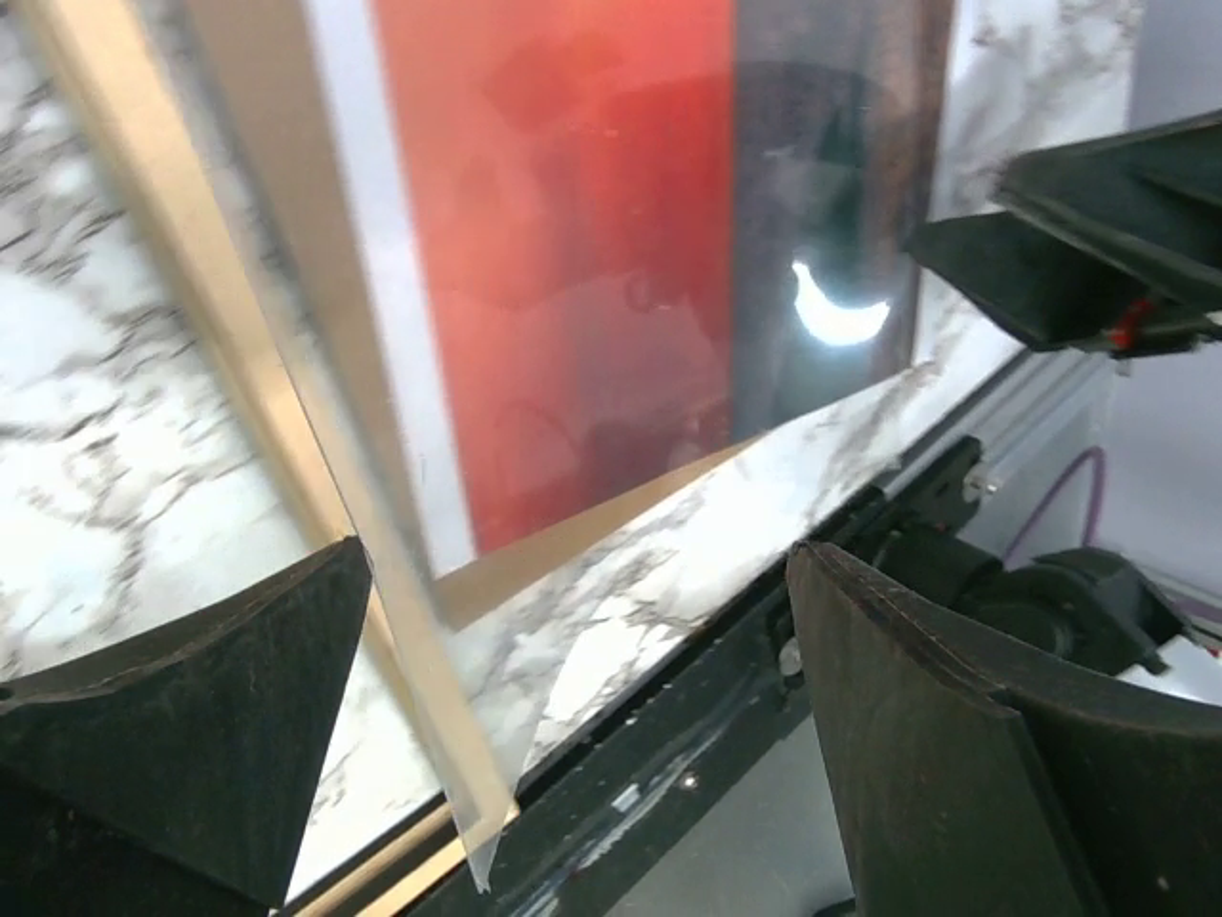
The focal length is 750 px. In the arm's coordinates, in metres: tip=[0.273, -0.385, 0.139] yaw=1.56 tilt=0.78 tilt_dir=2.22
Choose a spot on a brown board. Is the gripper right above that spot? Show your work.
Brown board: at (573, 535)
Where the gripper would land: (368, 409)
Error right in the picture ≈ 0.076 m
Error up in the picture ≈ -0.072 m
Picture right, in the arm's axes = (cos(yaw), sin(yaw)) = (cos(1.56), sin(1.56)) = (0.011, 1.000)
Picture up, in the arm's axes = (-sin(yaw), cos(yaw)) = (-1.000, 0.011)
Move = error right * picture right + error up * picture up = 0.076 * (0.011, 1.000) + (-0.072) * (-1.000, 0.011) = (0.073, 0.075) m
Goal = tip + move = (0.273, -0.385) + (0.073, 0.075) = (0.346, -0.310) m
Length of the move = sqrt(0.073^2 + 0.075^2) = 0.105 m
Lined up (within 0.02 m)? 0.105 >= 0.02, so no
